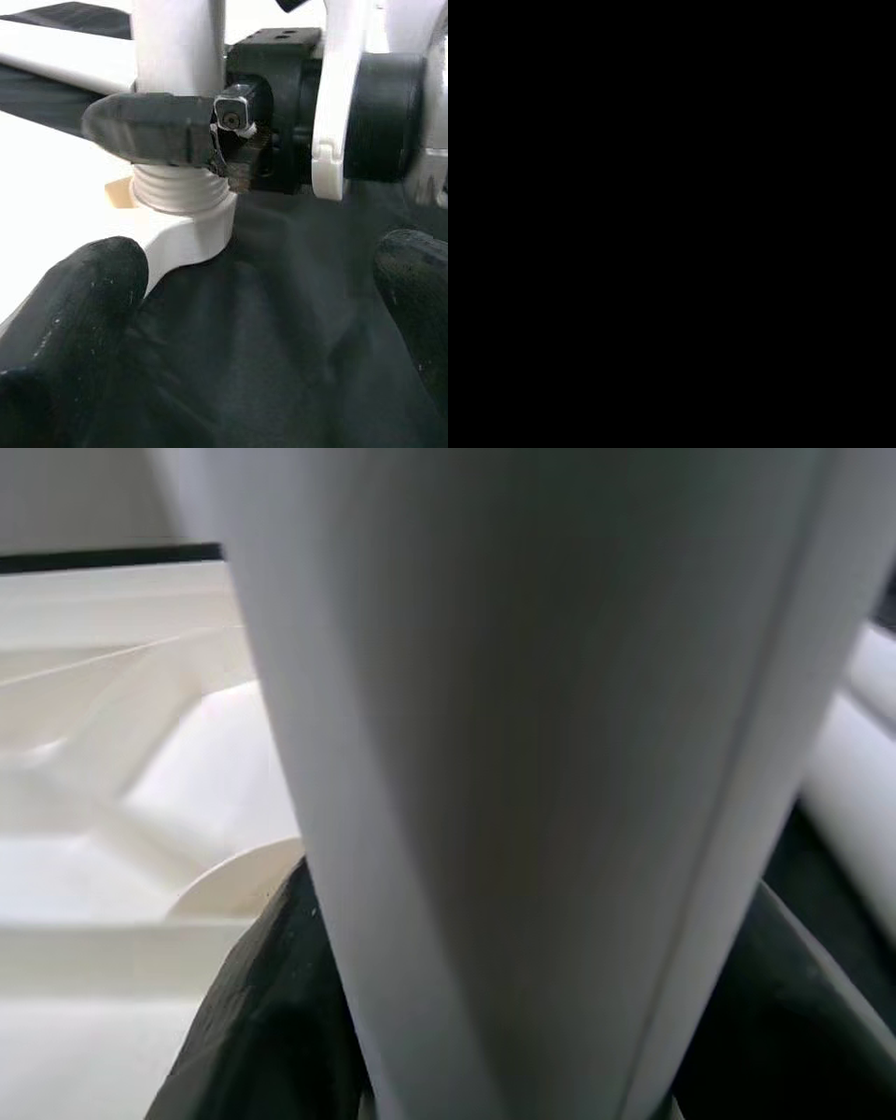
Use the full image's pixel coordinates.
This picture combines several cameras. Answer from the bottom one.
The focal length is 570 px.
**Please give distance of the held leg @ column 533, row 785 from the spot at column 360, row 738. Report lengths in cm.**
1.7

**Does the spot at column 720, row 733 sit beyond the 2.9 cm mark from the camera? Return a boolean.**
True

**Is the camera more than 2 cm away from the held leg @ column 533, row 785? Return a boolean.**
True

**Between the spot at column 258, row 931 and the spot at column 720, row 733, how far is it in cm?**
5.1

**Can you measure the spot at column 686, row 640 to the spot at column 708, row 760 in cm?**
1.2

